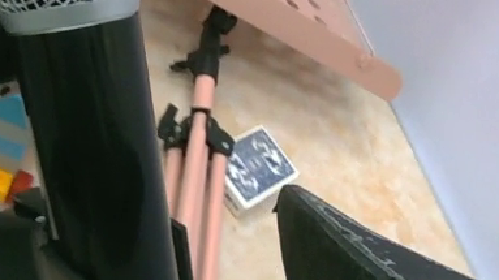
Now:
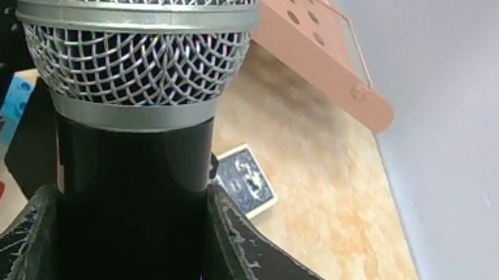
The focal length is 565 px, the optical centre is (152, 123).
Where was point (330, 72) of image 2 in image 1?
[331, 46]
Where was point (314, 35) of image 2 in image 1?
[315, 18]
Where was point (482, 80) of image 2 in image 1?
[489, 38]
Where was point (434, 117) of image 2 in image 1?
[449, 83]
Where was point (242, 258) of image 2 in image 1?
on the gripper
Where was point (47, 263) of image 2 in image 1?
on the gripper
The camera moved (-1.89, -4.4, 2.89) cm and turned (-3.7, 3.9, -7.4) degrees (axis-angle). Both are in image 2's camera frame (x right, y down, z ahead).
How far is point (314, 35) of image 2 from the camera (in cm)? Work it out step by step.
In image 1: (315, 18)
Lens distortion: small
Without the rotation = (315, 18) rotated by (3.7, -3.9, 7.4) degrees = (290, 2)
Shift in y = 2 - 35 = -33 px
Pixels from centre = 2 - 123 = -121 px
Depth = (focal length · move down - pixels from centre · move ahead) / shift = (565 · (-4.4) - (-121) · 2.89) / (-33) = (-2486 - (-349.69)) / (-33) = -2136.31 / (-33) = 64.7 cm
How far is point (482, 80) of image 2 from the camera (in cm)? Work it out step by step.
In image 1: (489, 38)
Lens distortion: small
Without the rotation = (489, 38) rotated by (3.7, -3.9, 7.4) degrees = (452, 45)
Shift in y = 45 - 80 = -35 px
Pixels from centre = 45 - 123 = -78 px
Depth = (focal length · move down - pixels from centre · move ahead) / shift = (565 · (-4.4) - (-78) · 2.89) / (-35) = (-2486 - (-225.42)) / (-35) = -2260.58 / (-35) = 64.6 cm
